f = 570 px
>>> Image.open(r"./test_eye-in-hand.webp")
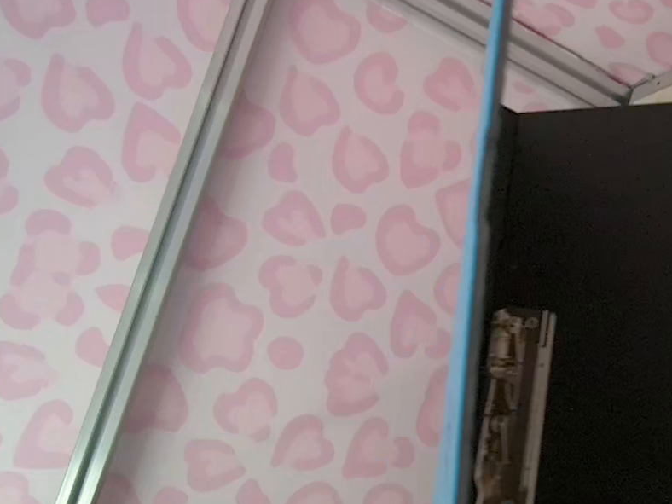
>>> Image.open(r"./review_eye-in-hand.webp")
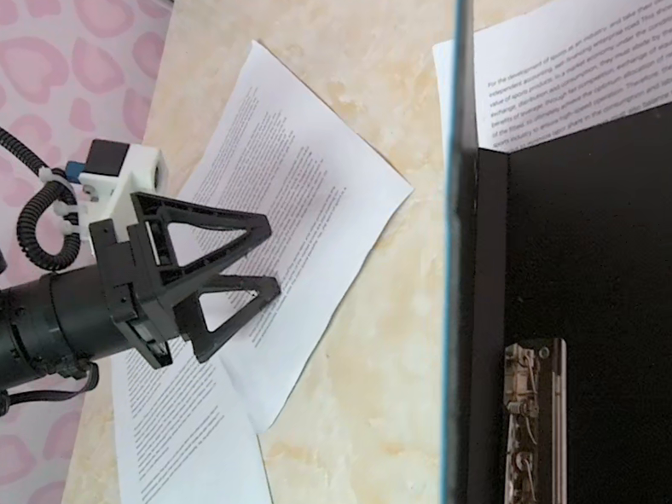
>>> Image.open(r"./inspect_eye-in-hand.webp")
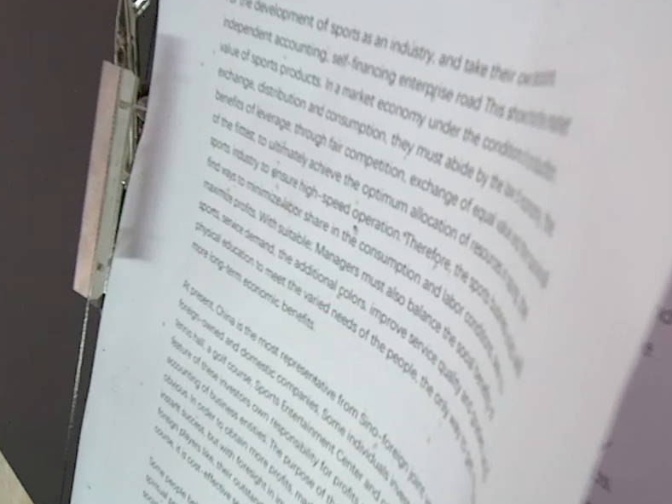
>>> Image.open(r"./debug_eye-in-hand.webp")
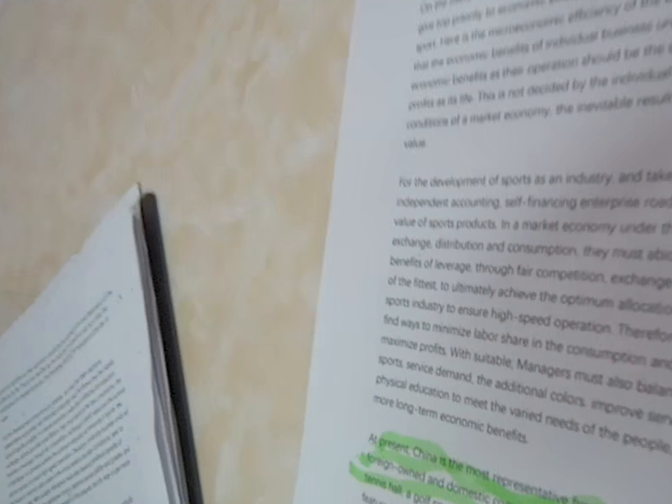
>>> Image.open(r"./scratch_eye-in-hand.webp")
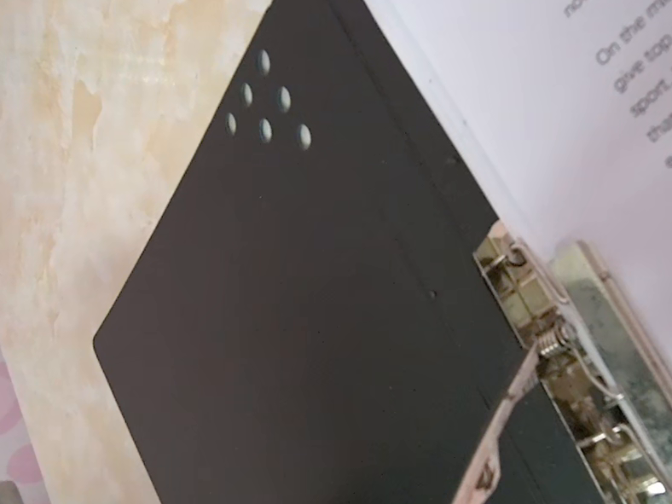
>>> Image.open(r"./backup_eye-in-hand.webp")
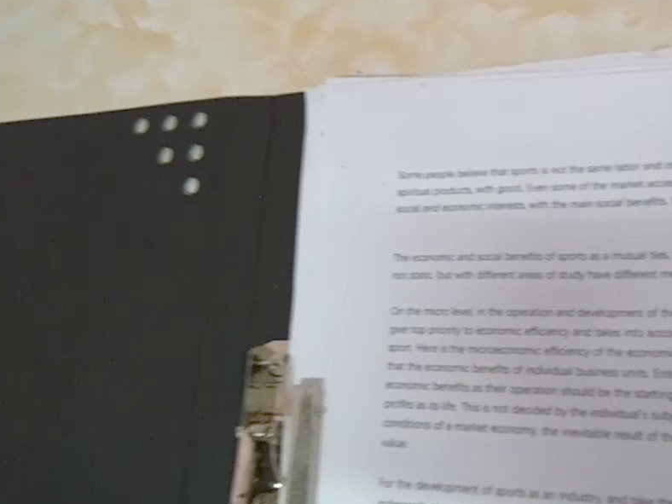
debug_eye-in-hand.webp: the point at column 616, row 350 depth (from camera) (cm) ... 13.7
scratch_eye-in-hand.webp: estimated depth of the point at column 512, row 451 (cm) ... 15.1
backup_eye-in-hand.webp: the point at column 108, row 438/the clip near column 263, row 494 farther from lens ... point at column 108, row 438
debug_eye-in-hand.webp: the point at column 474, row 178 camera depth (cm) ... 17.8
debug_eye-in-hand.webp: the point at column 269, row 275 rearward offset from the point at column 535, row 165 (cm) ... 8.1
